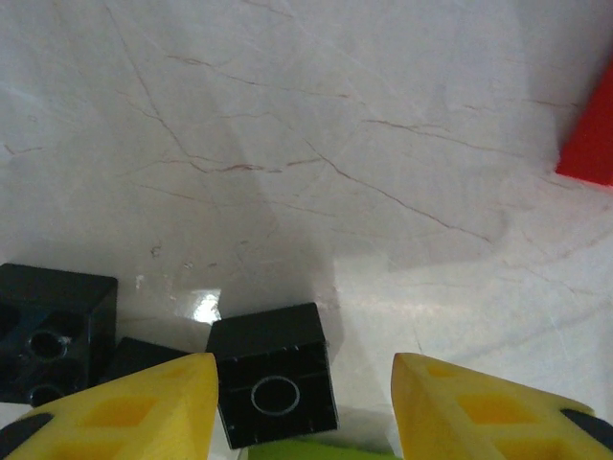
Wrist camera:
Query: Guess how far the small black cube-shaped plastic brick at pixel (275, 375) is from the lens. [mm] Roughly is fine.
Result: approximately 101 mm
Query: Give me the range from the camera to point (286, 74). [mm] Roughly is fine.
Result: approximately 97 mm
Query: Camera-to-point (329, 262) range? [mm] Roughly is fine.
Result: approximately 115 mm
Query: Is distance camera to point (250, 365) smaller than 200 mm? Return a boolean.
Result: true
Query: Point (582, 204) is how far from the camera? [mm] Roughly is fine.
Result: approximately 117 mm
